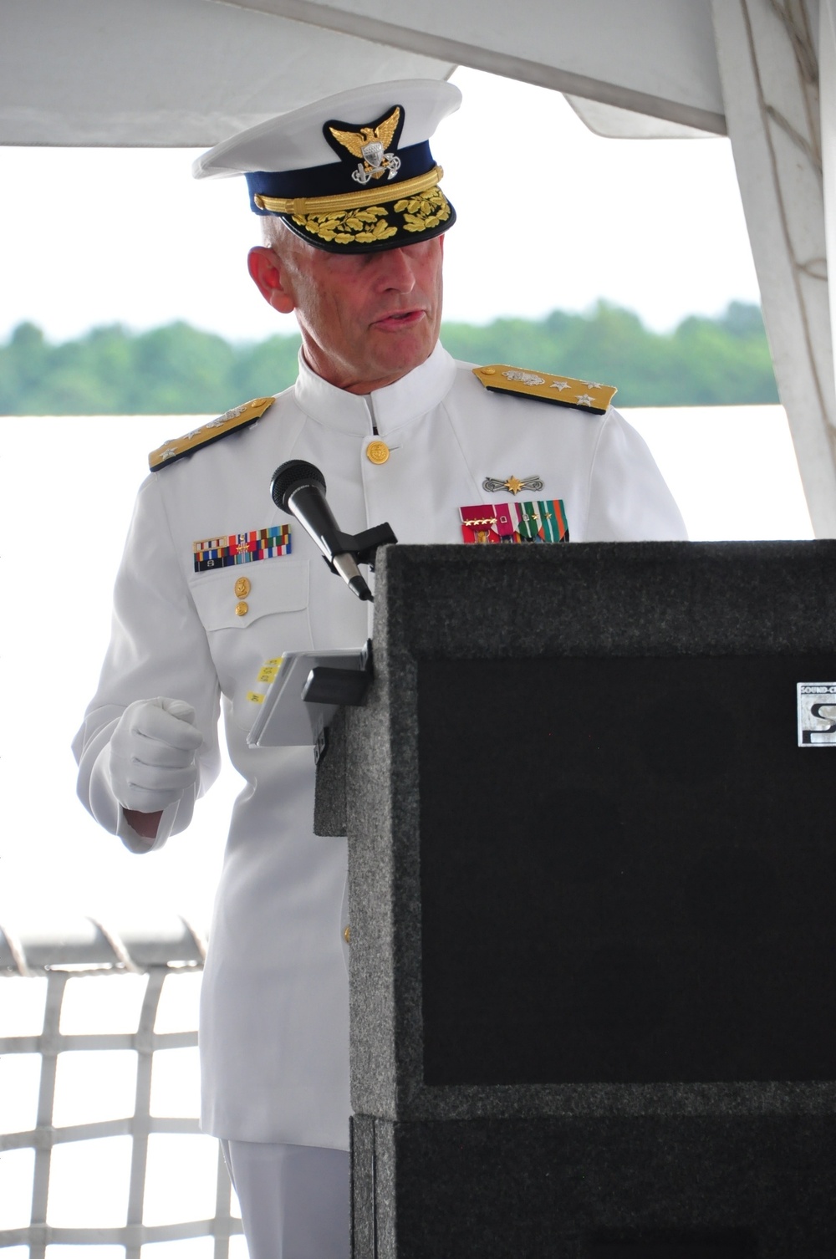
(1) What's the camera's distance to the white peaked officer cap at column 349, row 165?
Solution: approx. 2.383 m
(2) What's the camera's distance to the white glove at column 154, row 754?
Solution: approx. 2.050 m
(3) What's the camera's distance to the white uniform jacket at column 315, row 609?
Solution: approx. 2.376 m
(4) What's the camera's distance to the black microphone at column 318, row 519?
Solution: approx. 1.795 m
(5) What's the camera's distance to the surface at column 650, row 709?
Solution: approx. 1.589 m
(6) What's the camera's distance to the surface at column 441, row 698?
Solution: approx. 1.587 m
